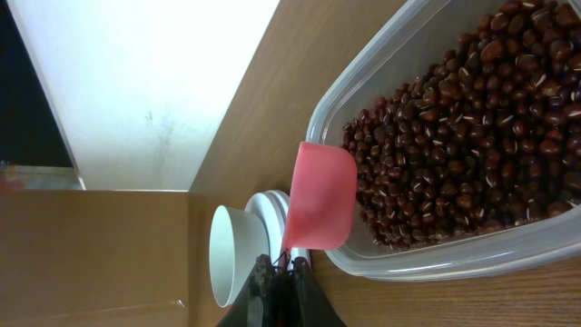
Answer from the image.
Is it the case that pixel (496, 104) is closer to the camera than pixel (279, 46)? yep
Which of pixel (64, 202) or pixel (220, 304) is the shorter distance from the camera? pixel (220, 304)
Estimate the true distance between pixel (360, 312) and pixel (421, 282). 77 millimetres
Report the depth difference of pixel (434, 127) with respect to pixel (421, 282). -52 millimetres
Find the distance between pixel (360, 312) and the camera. 258 millimetres
